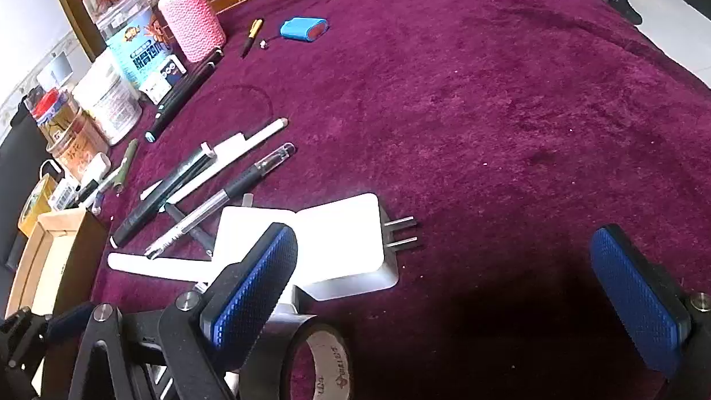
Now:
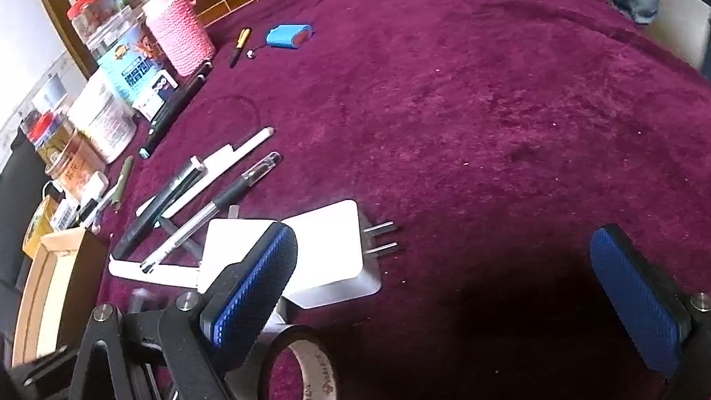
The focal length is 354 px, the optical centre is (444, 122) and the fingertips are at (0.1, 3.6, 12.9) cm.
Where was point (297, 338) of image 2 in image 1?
[317, 329]
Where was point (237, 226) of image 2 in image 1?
[251, 215]
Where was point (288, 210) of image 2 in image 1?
[303, 202]
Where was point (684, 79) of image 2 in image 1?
[695, 93]
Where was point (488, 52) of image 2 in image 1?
[506, 57]
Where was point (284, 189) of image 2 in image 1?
[298, 180]
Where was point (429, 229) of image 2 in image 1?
[447, 227]
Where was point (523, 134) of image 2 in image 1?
[541, 138]
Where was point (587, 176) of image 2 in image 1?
[602, 181]
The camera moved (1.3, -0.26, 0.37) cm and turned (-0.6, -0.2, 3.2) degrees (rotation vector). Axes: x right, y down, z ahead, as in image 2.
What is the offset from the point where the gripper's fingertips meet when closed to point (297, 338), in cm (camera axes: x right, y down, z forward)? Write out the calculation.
Match in image 1: (317, 329)
Lens distortion: too large to triangulate
Depth by eye ≈ 10.6 cm
Right of the camera ≈ -5.5 cm
Down from the camera ≈ 8.1 cm
From the fingertips = (right, down, depth) − fingertips = (-5.5, 8.1, 10.6) − (0.1, 3.6, 12.9) = (-5.6, 4.5, -2.3) cm
Between the fingers? no
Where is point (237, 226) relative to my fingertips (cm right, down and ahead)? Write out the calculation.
Match in image 1: (251, 215)
Lens distortion: too large to triangulate
Depth by eye ≈ 16.3 cm
Right of the camera ≈ -11.3 cm
Down from the camera ≈ 5.7 cm
From the fingertips = (right, down, depth) − fingertips = (-11.3, 5.7, 16.3) − (0.1, 3.6, 12.9) = (-11.4, 2.1, 3.4) cm
Between the fingers? no
